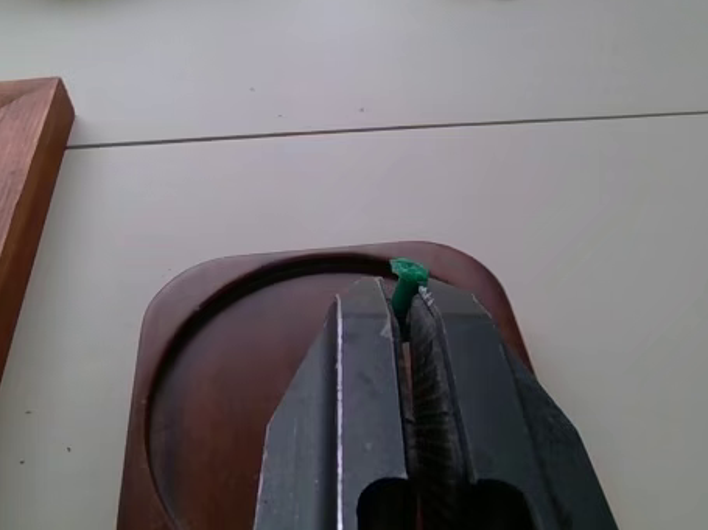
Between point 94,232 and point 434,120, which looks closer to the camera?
point 94,232

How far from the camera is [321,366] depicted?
0.073 m

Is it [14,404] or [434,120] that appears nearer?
[14,404]

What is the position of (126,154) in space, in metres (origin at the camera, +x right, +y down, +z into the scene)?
(-0.082, -0.040, 0.215)

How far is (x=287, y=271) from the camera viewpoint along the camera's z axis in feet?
0.548

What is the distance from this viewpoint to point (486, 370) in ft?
0.231

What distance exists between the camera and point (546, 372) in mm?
156

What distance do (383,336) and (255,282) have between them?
3.69 inches

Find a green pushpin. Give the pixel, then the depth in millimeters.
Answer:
(406, 282), 92 millimeters

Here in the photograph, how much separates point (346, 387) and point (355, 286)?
0.024 metres

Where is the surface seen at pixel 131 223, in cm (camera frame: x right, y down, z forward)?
(-7.2, -1.4, 19.4)

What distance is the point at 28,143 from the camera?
194mm

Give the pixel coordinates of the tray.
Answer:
(215, 394)

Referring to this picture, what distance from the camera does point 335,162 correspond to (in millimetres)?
213

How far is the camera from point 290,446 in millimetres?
63

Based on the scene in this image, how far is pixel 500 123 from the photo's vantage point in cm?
23.2

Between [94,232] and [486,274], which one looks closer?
[486,274]

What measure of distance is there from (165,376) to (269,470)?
0.092m

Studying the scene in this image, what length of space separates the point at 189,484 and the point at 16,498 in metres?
0.044
